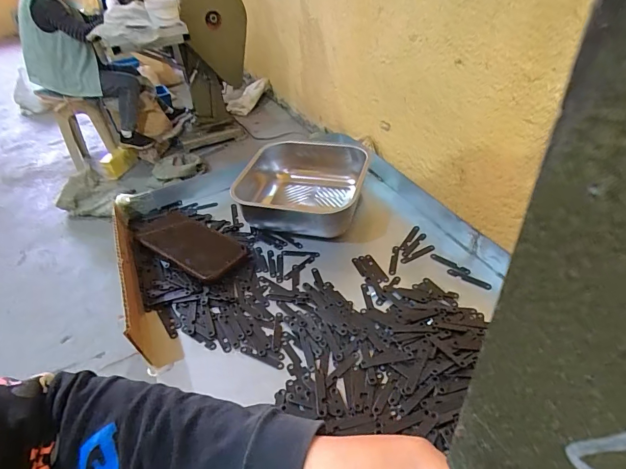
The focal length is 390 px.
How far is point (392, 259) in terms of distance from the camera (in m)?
0.51

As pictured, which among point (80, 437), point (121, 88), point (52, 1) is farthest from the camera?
point (121, 88)

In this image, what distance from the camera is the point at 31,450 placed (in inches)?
10.03

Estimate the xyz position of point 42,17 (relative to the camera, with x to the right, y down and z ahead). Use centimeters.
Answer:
(-136.5, -109.2, 197.7)

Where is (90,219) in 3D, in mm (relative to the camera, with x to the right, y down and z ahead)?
(-1197, -83, 2103)

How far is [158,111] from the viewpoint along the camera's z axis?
2.48 meters

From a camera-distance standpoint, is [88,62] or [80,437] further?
[88,62]

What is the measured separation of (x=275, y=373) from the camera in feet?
1.28

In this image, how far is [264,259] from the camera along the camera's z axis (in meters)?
0.53

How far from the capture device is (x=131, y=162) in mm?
2476

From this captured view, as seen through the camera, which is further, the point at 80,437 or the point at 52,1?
the point at 52,1

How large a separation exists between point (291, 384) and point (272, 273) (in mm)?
161

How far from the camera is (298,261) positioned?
20.31 inches

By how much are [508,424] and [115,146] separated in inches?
107.71

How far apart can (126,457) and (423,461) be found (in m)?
0.19

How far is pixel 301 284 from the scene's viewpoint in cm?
48.0

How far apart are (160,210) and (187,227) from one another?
0.07 metres

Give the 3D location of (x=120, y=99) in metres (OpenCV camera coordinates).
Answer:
(-1.117, -0.784, 2.273)

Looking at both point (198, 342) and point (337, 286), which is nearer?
point (198, 342)

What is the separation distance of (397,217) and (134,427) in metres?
0.43

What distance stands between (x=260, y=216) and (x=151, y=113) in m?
2.18

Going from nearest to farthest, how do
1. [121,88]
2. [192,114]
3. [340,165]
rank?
[340,165], [121,88], [192,114]

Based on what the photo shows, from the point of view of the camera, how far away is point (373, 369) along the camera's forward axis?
38.3cm
